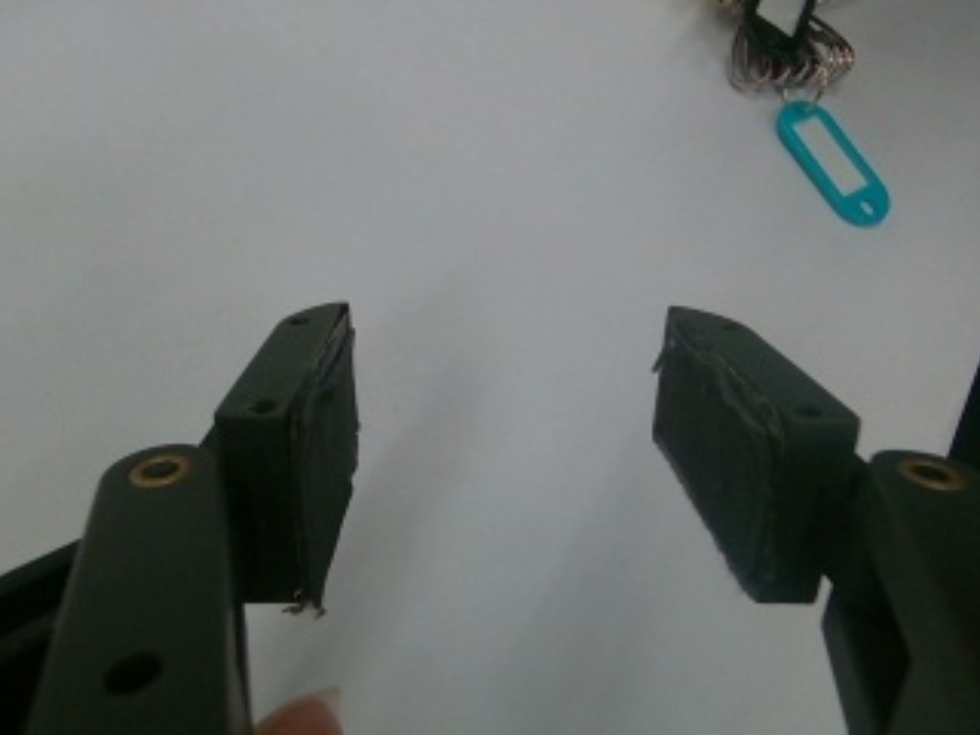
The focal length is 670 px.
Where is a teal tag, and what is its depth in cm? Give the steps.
Location: (816, 139)
Endpoints: (788, 102), (878, 223)
Span in pixels = √((878 - 788)² + (223 - 102)²) = 151 px
Real span ≈ 4.8 cm
Distance = focal length · real span / span in pixels = 670 · 4.8 / 151 = 21.3 cm
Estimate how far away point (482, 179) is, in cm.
18.5
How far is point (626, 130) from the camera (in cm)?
20.2
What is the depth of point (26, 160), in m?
0.161
